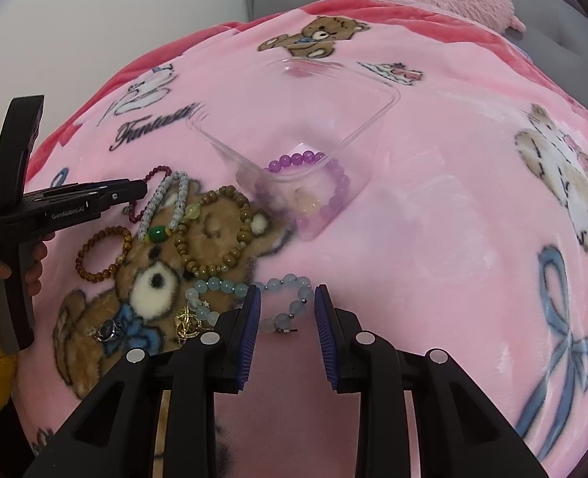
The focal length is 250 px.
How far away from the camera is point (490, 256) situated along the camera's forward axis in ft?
0.38

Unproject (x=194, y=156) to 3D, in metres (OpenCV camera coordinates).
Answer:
(-0.098, -0.081, 0.221)

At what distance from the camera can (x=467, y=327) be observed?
0.10 metres

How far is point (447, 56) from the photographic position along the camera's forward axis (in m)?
0.26

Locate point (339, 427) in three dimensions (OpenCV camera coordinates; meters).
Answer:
(0.021, 0.085, 0.087)

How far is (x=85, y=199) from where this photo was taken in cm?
13.2

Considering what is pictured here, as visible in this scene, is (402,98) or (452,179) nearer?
(452,179)

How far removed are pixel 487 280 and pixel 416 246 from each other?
0.163 ft

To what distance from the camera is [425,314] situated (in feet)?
0.35

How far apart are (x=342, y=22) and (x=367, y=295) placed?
533 mm

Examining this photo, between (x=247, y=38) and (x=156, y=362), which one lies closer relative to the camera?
(x=156, y=362)

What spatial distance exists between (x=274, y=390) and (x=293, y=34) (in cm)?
58.4

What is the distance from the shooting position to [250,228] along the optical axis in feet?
0.53

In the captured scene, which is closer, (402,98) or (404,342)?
(404,342)

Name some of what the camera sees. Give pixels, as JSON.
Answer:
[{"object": "plain white wall", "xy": [86, 30]}]

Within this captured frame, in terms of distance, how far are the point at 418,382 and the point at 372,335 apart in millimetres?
24

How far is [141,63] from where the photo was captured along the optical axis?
0.47 metres

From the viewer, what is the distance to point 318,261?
14.1 cm
